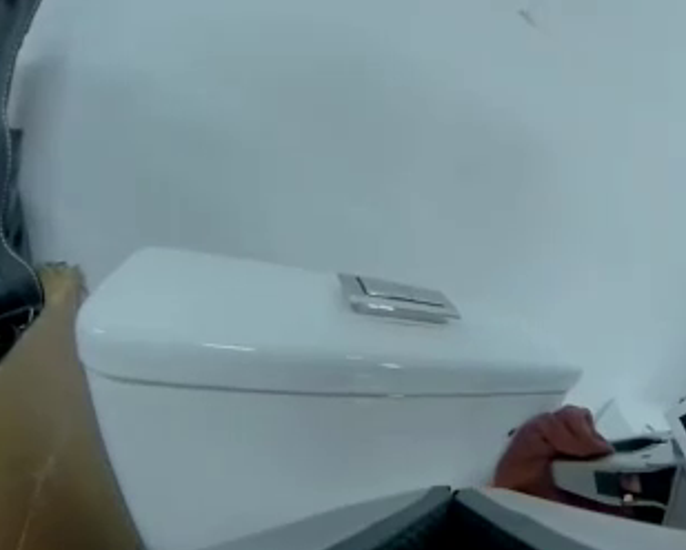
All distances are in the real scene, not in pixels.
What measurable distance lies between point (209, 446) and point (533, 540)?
7.01 inches

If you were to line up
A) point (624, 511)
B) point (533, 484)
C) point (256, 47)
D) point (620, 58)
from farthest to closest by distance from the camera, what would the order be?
point (620, 58) > point (256, 47) > point (533, 484) > point (624, 511)

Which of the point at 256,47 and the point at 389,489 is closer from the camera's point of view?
the point at 389,489

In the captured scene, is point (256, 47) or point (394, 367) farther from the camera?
point (256, 47)

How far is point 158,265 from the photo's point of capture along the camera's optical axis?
0.742ft

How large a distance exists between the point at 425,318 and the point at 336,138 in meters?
0.212

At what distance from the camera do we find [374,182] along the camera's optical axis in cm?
36.2

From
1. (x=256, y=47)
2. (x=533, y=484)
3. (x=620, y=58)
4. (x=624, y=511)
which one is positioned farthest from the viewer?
(x=620, y=58)

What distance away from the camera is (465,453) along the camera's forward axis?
22.7 cm

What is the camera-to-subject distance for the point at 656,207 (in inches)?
17.04

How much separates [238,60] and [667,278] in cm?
82.9

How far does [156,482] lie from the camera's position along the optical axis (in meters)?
0.185

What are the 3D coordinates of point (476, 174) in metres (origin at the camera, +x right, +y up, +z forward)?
(0.150, 0.125, 0.374)

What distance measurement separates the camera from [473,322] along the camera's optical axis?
0.249 m

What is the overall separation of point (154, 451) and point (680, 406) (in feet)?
0.991

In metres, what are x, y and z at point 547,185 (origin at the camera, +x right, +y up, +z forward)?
(0.263, 0.131, 0.391)

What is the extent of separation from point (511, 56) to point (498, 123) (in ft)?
0.268

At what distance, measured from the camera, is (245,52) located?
30.2cm

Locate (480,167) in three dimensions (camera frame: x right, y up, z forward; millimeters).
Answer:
(155, 133, 371)

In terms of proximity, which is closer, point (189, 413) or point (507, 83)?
point (189, 413)

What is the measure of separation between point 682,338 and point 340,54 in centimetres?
104.8

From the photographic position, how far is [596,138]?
1.229 feet

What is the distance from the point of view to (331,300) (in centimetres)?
22.9
